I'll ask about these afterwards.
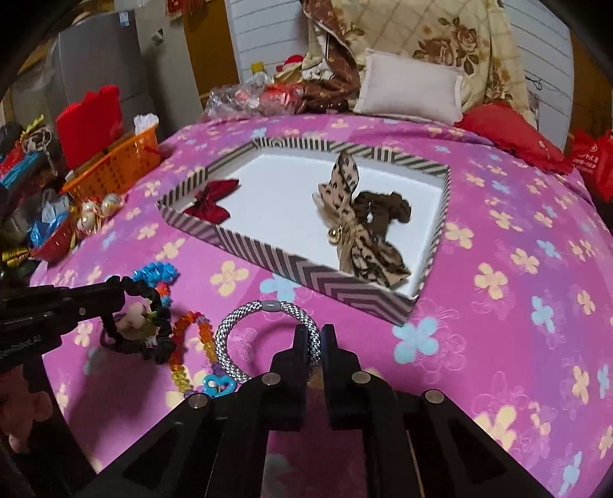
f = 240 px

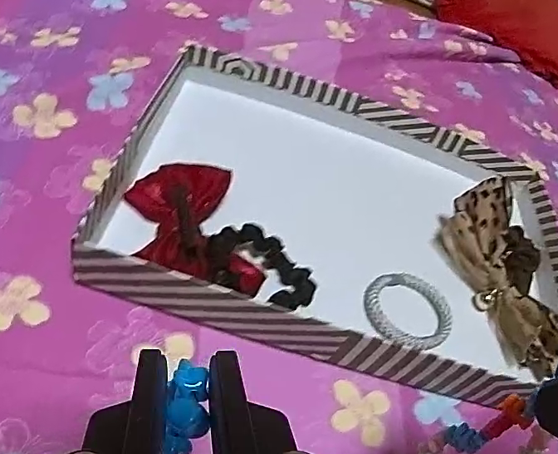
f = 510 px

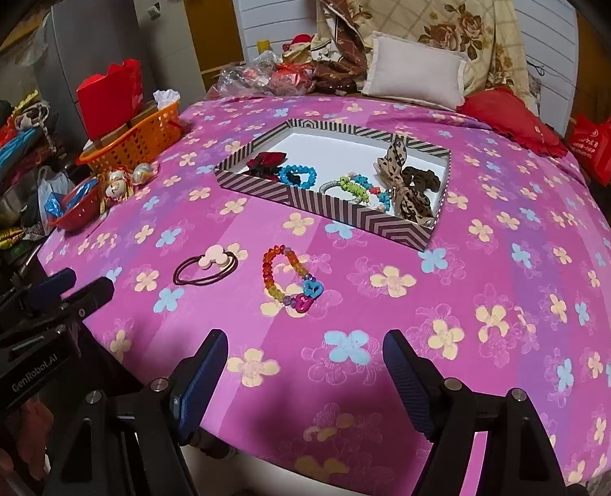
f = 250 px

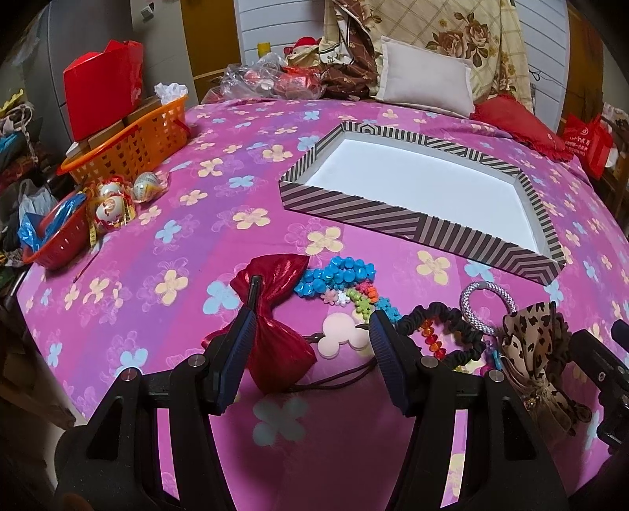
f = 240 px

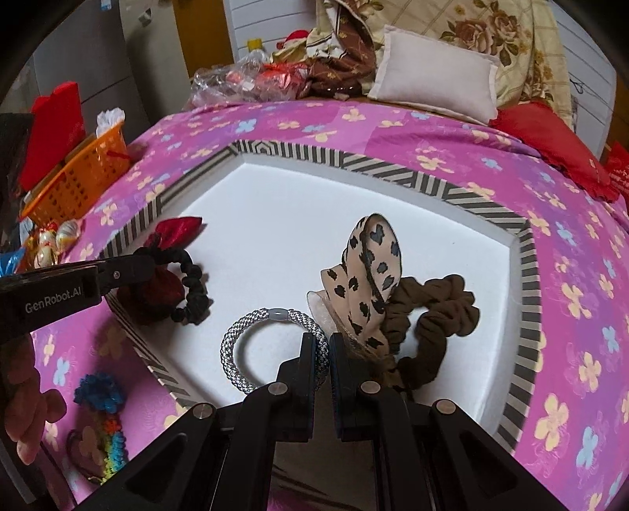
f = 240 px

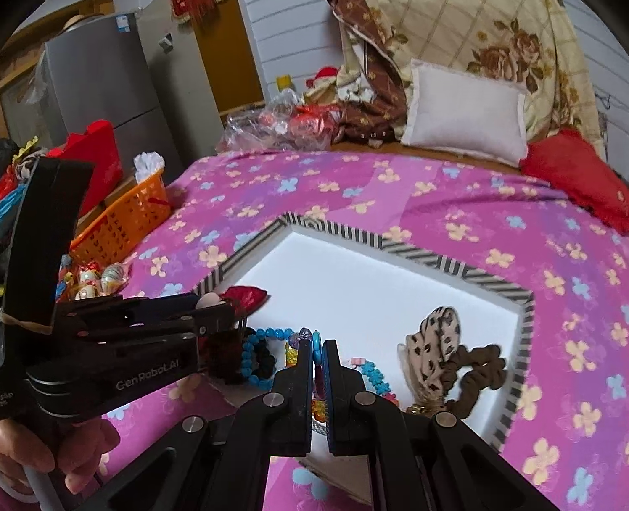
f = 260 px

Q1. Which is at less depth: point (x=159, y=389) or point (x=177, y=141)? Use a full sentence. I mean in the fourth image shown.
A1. From the camera's viewpoint, the closer of point (x=159, y=389) and point (x=177, y=141) is point (x=159, y=389).

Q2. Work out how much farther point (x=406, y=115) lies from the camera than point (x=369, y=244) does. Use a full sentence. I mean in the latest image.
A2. The depth of point (x=406, y=115) exceeds that of point (x=369, y=244) by 0.421 metres.

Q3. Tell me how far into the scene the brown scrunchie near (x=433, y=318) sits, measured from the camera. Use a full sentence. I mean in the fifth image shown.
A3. Along the camera's viewing axis, the brown scrunchie near (x=433, y=318) is 0.116 metres out.

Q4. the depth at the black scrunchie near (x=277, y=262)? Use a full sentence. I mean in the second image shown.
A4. The z-distance from the camera to the black scrunchie near (x=277, y=262) is 0.299 metres.

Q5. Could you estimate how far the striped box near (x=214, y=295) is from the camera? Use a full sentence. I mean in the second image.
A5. The camera is separated from the striped box near (x=214, y=295) by 0.244 metres.

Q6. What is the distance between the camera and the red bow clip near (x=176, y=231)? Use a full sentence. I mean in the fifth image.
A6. Relative to the camera, the red bow clip near (x=176, y=231) sits at a depth of 0.191 metres.

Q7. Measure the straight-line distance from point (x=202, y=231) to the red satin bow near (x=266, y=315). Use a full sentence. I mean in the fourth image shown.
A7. A string stretched from point (x=202, y=231) to the red satin bow near (x=266, y=315) would measure 0.146 metres.

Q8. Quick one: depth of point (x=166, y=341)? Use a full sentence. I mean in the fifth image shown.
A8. Point (x=166, y=341) is at a depth of 0.146 metres.

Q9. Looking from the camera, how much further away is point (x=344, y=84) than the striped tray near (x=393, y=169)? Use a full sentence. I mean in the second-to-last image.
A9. Point (x=344, y=84) is more remote from the camera than the striped tray near (x=393, y=169) by 0.369 metres.

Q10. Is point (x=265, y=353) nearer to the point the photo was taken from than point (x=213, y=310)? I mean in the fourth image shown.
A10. Yep

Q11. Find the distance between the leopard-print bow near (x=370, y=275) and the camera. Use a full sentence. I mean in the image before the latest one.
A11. Relative to the camera, the leopard-print bow near (x=370, y=275) sits at a depth of 0.113 metres.

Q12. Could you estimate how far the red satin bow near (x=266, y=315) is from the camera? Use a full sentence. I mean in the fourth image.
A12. Seen from the camera, the red satin bow near (x=266, y=315) lies at a depth of 0.171 metres.

